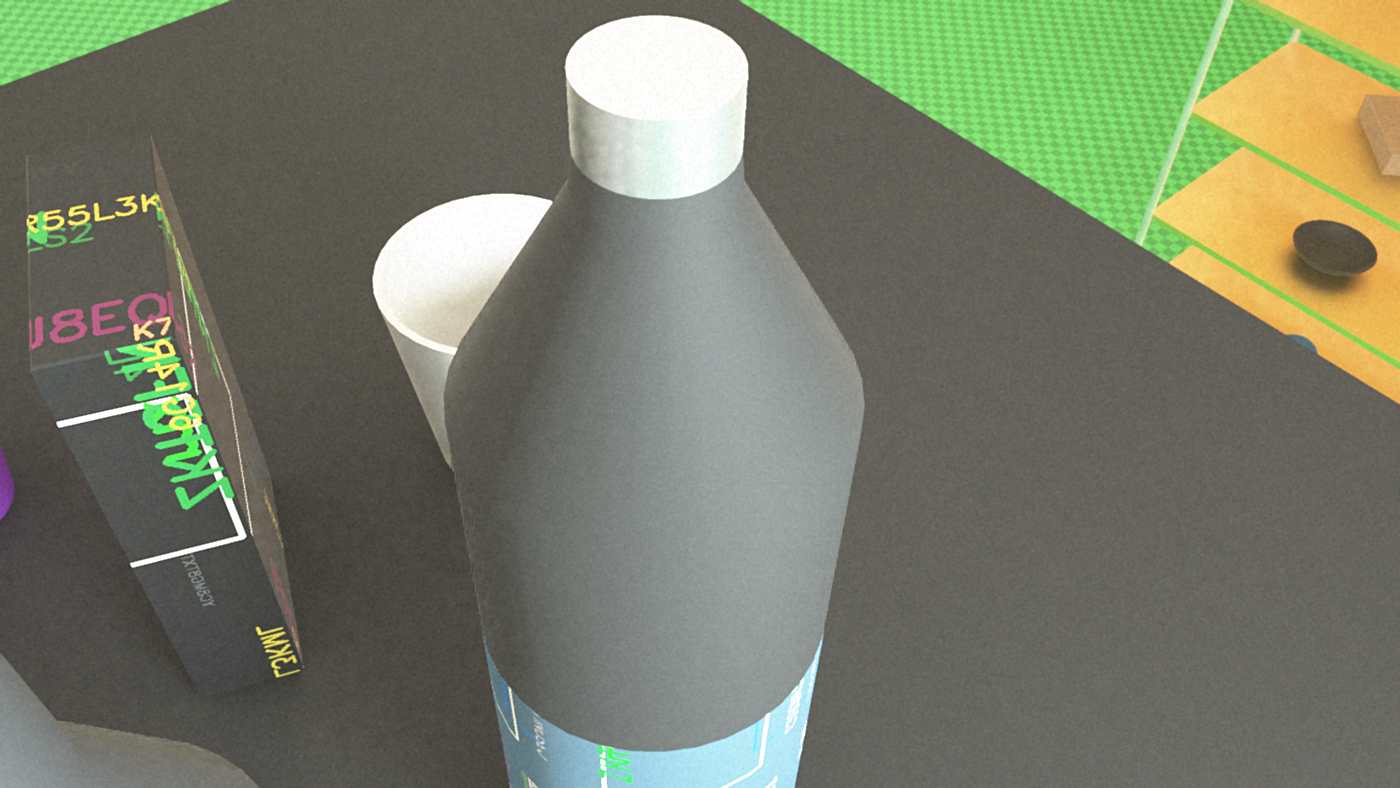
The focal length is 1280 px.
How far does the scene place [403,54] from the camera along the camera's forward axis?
75.6 centimetres

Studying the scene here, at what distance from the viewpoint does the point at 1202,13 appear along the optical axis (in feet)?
7.517

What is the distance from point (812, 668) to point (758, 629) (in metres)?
0.053

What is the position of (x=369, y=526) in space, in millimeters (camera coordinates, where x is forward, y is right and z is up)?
(528, -136, -54)

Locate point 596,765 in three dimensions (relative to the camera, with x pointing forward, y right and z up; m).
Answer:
(0.307, -0.025, -0.089)

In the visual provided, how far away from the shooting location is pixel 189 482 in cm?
39.2

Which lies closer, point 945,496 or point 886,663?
point 886,663

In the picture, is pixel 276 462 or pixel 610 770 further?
pixel 276 462

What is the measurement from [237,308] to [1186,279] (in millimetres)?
465

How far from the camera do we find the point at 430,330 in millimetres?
536

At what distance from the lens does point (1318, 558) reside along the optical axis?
0.531 meters

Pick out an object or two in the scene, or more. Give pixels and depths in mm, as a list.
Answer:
- bottle (653, 443): 233 mm

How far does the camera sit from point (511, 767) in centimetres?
35.5

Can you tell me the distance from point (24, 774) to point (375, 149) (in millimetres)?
549

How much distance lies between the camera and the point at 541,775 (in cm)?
32.9

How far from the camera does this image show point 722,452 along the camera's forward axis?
0.236 meters

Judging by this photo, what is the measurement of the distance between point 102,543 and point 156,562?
0.412 ft

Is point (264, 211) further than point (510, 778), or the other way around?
point (264, 211)
